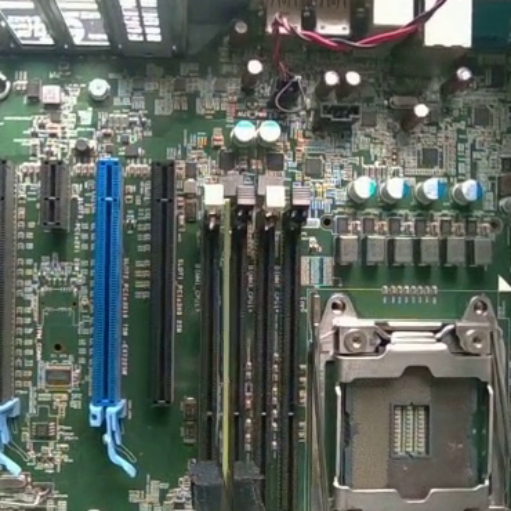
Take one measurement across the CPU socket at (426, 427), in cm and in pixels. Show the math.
Actual span ≈ 7.8 cm
Edge pixels: (313, 425), (509, 429)
Apparent span = √((509 − 313)² + (429 − 425)²) = 196 px
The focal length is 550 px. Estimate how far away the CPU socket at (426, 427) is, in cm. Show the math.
Distance = focal length × actual span / apparent span = 550 × 7.8 / 196 = 21.9 cm
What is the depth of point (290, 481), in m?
0.209
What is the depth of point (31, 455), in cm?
20.9
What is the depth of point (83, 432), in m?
0.209
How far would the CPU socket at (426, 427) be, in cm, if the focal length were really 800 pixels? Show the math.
Distance = focal length × actual span / apparent span = 800 × 7.8 / 196 = 31.8 cm
